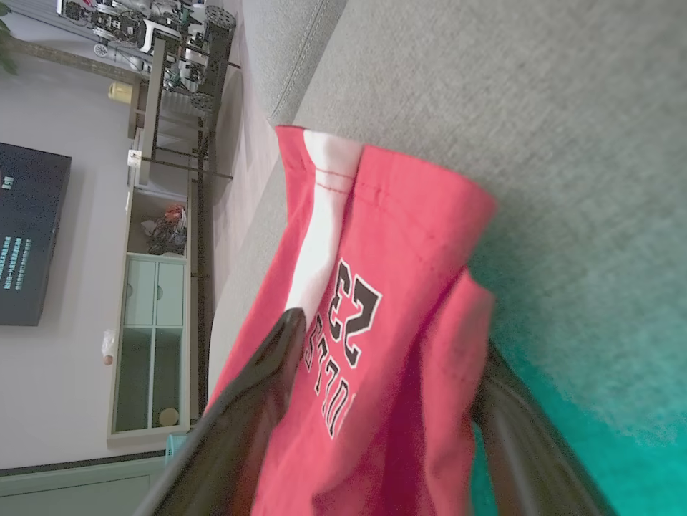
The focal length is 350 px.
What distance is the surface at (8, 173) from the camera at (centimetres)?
around 236.5 cm

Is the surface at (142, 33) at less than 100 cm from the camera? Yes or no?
no

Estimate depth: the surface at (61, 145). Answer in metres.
around 2.671 m

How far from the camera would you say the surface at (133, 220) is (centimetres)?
around 250.6 cm

